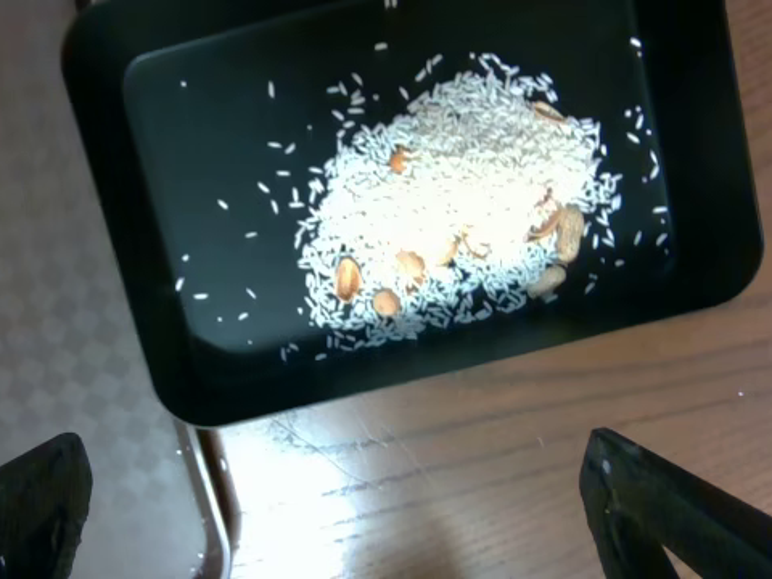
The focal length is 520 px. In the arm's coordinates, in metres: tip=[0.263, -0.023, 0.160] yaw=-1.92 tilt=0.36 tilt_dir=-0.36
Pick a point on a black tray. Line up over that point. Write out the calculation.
Black tray: at (180, 155)
Spot straight below the gripper: (324, 333)
Error right in the picture ≈ -0.071 m
Error up in the picture ≈ 0.089 m
Picture right, in the arm's axes = (cos(yaw), sin(yaw)) = (cos(-1.92), sin(-1.92)) = (-0.342, -0.940)
Picture up, in the arm's axes = (-sin(yaw), cos(yaw)) = (0.940, -0.342)
Move = error right × picture right + error up × picture up = -0.071 × (-0.342, -0.940) + 0.089 × (0.940, -0.342) = (0.108, 0.036) m
New position = tip + move = (0.263, -0.023) + (0.108, 0.036) = (0.371, 0.013) m
Distance to move = √(0.108² + 0.036²) = 0.114 m
Already lined up (within 0.02 m)? 0.114 ≥ 0.02, so no
